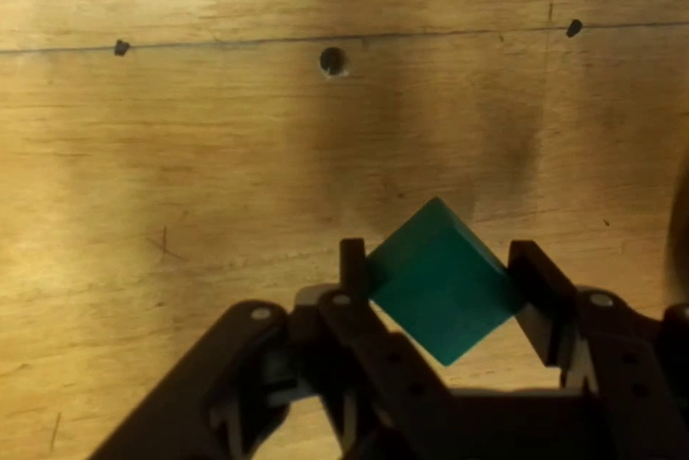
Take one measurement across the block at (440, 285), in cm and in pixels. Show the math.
Real size: about 3.9 cm
Endpoints: (392, 234), (487, 335)
Apparent size = sqrt((487 - 392)^2 + (335 - 234)^2) = 139 px
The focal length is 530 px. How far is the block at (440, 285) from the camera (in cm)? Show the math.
Distance from the camera = focal length * real size / apparent size = 530 * 3.9 / 139 = 14.9 cm
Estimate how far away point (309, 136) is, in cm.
18.5
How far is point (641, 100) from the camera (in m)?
0.204
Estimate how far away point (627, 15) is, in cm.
19.3
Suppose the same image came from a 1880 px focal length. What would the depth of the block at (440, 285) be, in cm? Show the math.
Distance from the camera = focal length * real size / apparent size = 1880 * 3.9 / 139 = 52.7 cm
